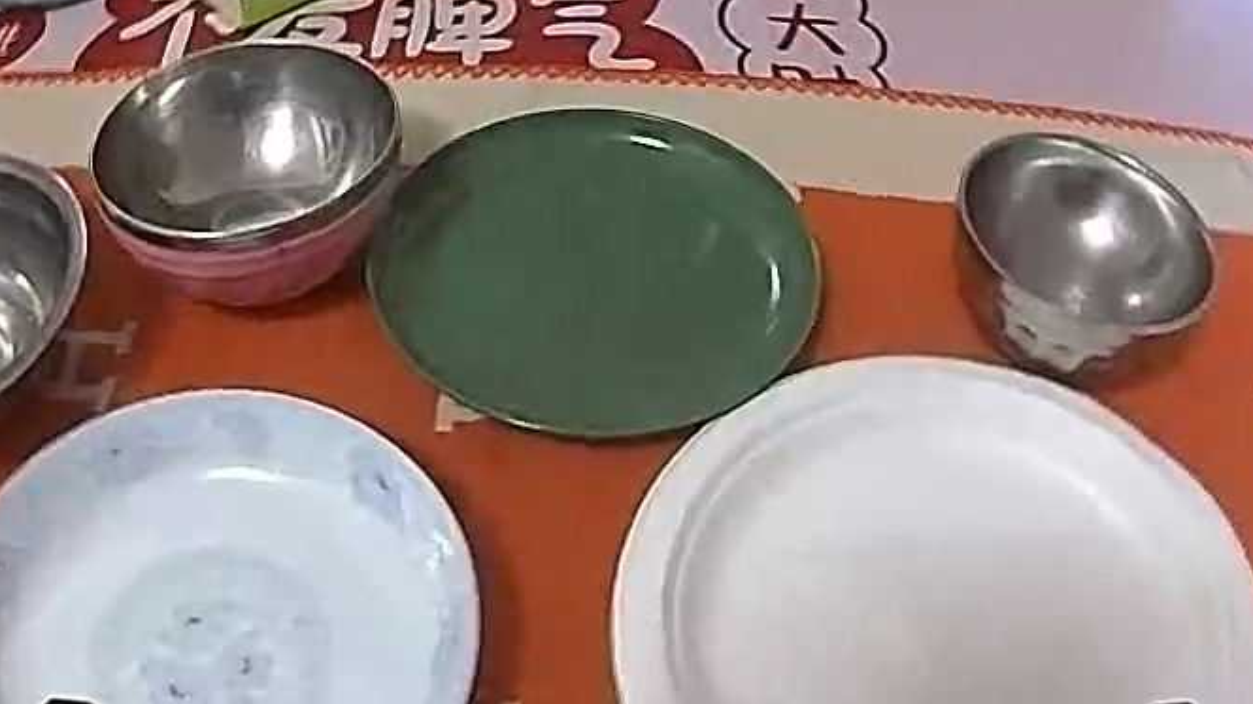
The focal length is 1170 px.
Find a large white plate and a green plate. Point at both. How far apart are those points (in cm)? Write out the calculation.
Large white plate: pixel (902, 591), depth ≈ 38.4 cm
Green plate: pixel (578, 268), depth ≈ 46.4 cm
Gap in the image plane ≈ 16.2 cm
Depth gap = 46.4 - 38.4 = 8.0 cm
Distance = √(gap in the image plane² + depth gap²) = √(16.2² + 8.0²) = 18.1 cm
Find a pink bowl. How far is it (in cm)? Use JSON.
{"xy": [285, 268], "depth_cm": 40.9}
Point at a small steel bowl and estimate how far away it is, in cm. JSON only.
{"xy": [1082, 251], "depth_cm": 45.3}
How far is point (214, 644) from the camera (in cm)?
35.5
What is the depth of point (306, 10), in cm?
58.6
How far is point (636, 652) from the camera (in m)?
0.350
